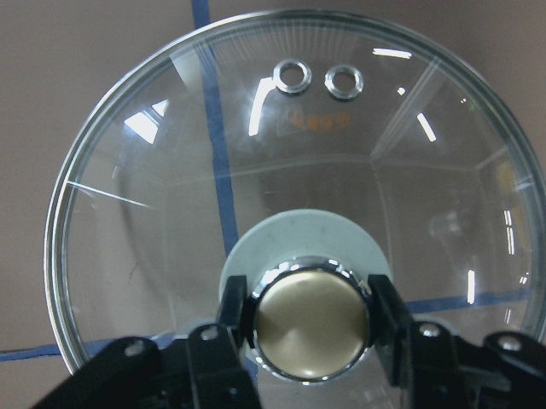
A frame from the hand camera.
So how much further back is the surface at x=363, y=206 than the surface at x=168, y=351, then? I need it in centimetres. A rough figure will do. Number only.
15
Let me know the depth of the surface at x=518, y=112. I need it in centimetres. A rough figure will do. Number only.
26
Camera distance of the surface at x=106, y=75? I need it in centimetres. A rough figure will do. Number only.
24
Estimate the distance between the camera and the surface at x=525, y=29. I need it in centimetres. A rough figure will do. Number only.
25
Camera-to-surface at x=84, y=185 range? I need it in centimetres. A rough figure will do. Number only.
25
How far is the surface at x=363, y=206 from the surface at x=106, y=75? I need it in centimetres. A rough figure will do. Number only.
18
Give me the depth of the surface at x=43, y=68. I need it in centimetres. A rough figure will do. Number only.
24
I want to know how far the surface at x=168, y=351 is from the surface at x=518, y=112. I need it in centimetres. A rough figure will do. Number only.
25
